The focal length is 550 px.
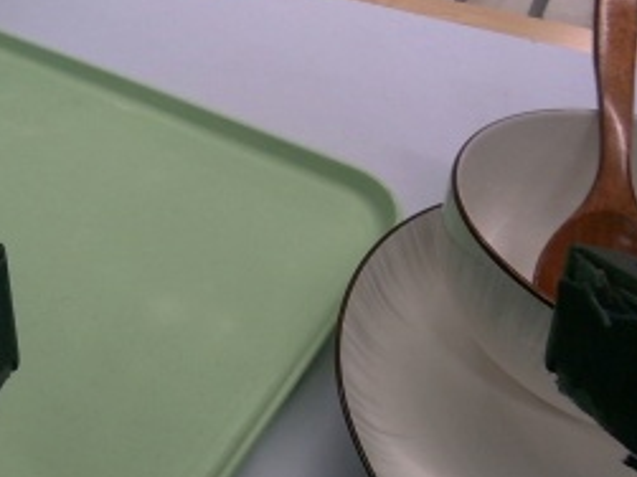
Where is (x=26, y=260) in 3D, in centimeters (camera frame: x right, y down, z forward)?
(-12.7, 1.0, 22.4)

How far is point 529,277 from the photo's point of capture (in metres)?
0.223

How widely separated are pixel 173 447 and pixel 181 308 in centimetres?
5.8

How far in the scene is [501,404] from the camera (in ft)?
0.656

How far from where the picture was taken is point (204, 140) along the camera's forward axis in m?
0.298

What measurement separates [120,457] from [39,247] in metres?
0.108

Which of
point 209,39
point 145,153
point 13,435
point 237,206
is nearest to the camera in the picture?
point 13,435

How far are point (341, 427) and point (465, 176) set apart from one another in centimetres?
9.5

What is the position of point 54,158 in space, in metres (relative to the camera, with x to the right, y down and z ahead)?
(-0.140, -0.043, 0.275)

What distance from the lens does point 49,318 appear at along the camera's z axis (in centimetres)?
20.4

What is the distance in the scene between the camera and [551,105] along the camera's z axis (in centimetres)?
36.2

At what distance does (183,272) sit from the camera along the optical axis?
0.230 metres

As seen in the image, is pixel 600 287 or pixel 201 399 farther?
pixel 201 399

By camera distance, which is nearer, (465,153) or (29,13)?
(465,153)

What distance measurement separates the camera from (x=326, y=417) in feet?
0.635

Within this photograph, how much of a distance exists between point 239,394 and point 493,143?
0.125 m

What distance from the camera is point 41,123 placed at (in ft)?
0.972

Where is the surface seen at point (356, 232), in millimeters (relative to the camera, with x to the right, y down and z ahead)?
(16, -3, 258)

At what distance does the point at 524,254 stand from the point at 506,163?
0.123 ft

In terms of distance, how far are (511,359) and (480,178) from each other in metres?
0.068

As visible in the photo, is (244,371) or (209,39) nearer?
(244,371)

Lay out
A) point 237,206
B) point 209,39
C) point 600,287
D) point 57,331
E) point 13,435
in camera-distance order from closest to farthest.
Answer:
point 600,287 < point 13,435 < point 57,331 < point 237,206 < point 209,39

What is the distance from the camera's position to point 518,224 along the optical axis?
0.228m
